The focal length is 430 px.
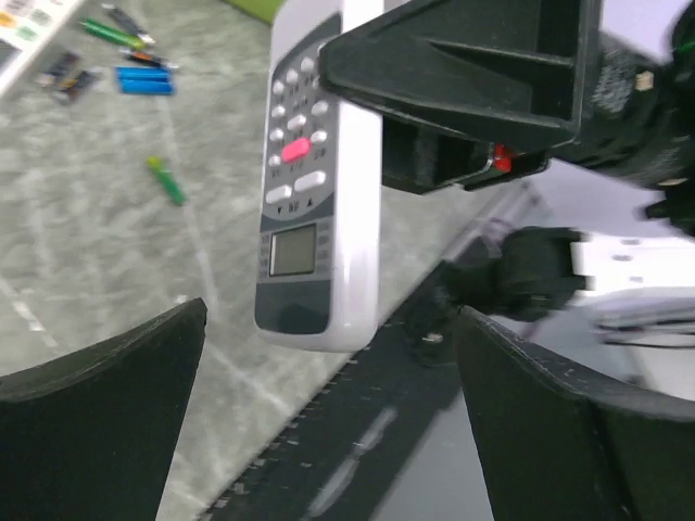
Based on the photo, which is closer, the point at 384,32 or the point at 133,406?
the point at 133,406

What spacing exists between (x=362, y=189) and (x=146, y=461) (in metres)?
0.092

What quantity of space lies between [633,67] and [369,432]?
0.340 metres

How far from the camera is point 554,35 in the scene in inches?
5.47

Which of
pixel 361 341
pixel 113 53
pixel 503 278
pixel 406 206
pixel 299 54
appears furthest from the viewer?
pixel 406 206

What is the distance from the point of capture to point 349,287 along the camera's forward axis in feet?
0.390

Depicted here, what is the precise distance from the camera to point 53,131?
30.7cm

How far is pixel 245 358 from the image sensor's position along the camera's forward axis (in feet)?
1.143

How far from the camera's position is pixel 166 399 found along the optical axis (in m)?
0.118

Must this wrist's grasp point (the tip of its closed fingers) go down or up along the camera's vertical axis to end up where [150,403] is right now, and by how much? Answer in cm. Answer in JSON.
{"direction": "down", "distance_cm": 1.8}

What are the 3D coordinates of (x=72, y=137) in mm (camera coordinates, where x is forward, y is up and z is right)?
(313, 94, -204)

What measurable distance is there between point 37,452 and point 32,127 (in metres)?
0.315

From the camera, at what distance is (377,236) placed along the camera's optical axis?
0.125 metres

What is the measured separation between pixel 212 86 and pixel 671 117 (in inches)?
14.01

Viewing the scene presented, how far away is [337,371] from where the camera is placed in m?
0.397

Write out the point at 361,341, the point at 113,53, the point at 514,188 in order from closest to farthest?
the point at 361,341 < the point at 113,53 < the point at 514,188

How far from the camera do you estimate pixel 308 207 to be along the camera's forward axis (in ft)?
0.432

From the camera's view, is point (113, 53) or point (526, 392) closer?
point (526, 392)

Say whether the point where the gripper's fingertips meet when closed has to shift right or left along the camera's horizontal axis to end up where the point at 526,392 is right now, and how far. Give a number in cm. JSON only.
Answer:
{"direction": "right", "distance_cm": 4.4}

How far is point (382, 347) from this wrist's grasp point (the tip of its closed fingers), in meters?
0.294

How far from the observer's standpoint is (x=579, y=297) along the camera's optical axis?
38.6 cm

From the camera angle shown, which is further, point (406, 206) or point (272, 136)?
point (406, 206)

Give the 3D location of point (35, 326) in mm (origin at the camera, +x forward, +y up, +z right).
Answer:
(272, -41, -201)

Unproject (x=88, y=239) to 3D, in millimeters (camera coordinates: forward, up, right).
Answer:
(303, 17, -185)

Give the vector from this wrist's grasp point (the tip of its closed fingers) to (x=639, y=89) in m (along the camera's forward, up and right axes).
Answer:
(0.027, 0.090, 0.129)

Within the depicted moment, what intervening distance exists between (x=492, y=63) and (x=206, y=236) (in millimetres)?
278

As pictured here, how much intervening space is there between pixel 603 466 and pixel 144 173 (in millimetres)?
355
